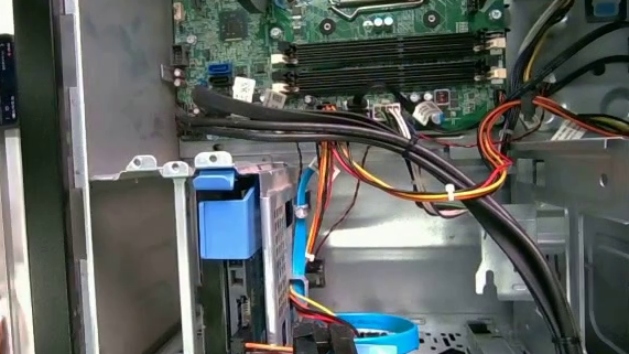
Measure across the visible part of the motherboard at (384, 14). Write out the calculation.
True size ≈ 24.2 cm
Edge pixels: (174, 14), (503, 14)
Apparent size = 503 - 174 = 329 px
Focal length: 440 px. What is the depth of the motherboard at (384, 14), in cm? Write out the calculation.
Depth = focal length × true size / apparent size = 440 × 24.2 / 329 = 32.4 cm
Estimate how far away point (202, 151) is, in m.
0.351
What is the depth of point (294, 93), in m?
0.321
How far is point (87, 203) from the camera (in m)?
0.193
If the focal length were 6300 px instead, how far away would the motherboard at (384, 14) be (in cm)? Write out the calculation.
Depth = focal length × true size / apparent size = 6300 × 24.2 / 329 = 463.4 cm
